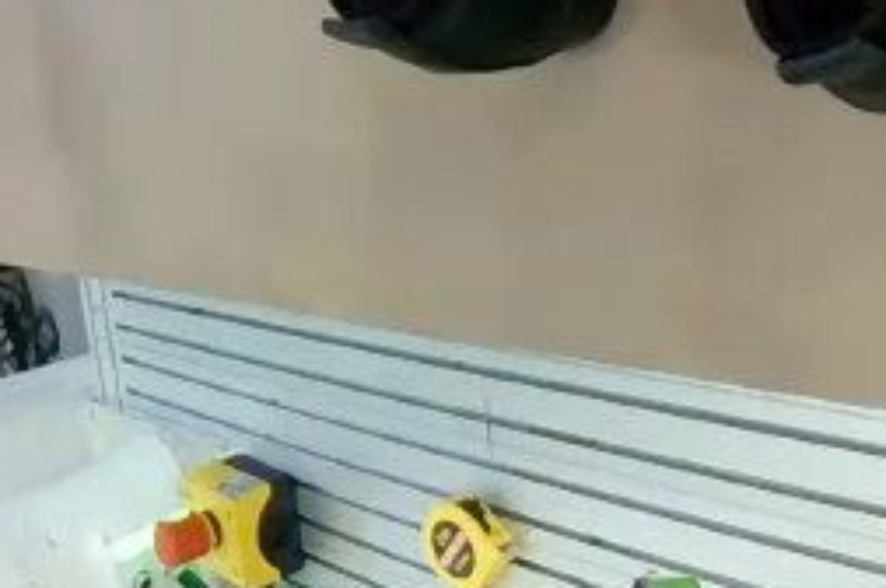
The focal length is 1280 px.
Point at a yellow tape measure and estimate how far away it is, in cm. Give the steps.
Pixel: (464, 537)
Edge pixels: (432, 509), (499, 576)
Size in the image = sqrt((499 - 432)**2 + (576 - 509)**2) = 95 px
Actual size ~ 5.9 cm
Depth = focal length * actual size / size in the image = 1280 * 5.9 / 95 = 79.5 cm
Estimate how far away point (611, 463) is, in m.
0.68
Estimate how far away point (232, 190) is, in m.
0.67
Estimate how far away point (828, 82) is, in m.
0.28
